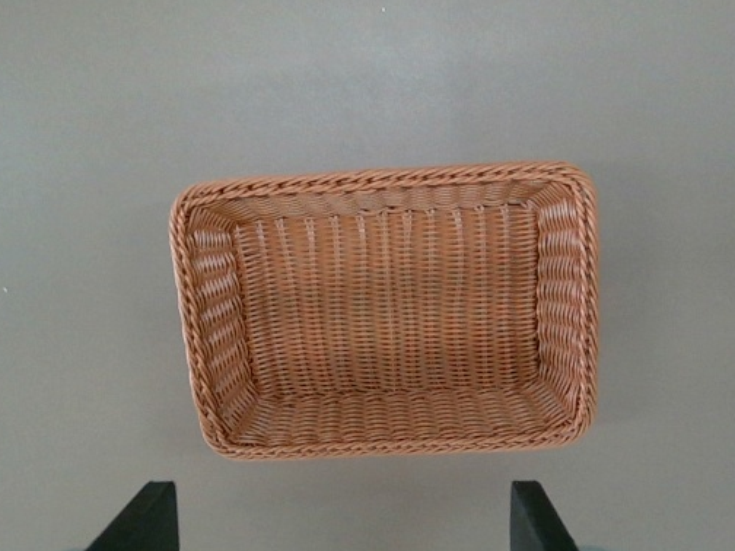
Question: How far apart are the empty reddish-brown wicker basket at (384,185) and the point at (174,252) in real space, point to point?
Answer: Looks like 17.8 centimeters.

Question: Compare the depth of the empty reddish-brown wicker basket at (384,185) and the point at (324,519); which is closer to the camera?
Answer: Closer: the empty reddish-brown wicker basket at (384,185)

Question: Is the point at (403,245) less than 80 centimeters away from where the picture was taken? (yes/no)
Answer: Yes.

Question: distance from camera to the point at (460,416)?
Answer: The point at (460,416) sits about 50.0 centimeters away.

